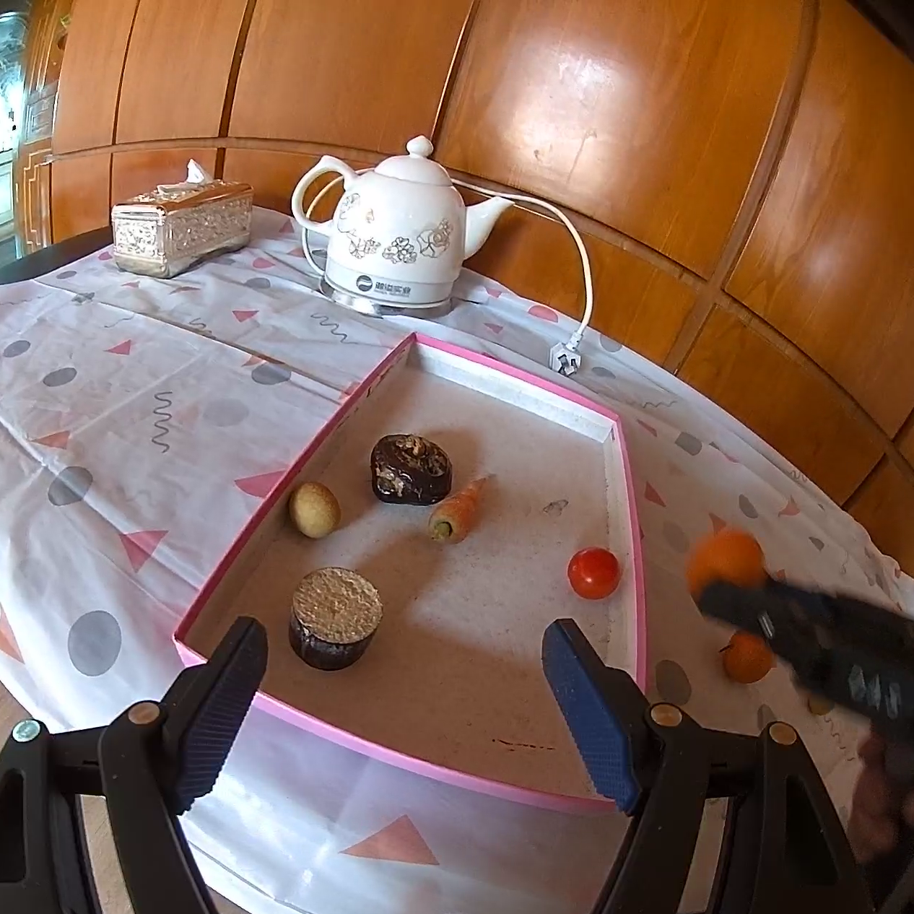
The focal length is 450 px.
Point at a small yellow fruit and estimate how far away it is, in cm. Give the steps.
Pixel: (315, 509)
Opposite edges: (300, 484), (326, 536)
Span in the image = √((326 − 300)² + (536 − 484)²) = 58 px
True span ≈ 2.8 cm
Distance from the camera = focal length × true span ÷ span in the image = 450 × 2.8 ÷ 58 = 21.7 cm
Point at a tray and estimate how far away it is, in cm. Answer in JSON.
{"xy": [632, 577], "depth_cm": 21.5}
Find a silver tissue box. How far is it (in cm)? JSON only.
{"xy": [182, 225], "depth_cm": 39.6}
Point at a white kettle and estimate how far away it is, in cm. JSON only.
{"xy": [399, 239], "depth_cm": 37.1}
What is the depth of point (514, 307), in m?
0.49
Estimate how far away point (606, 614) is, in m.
0.22
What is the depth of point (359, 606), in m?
0.17
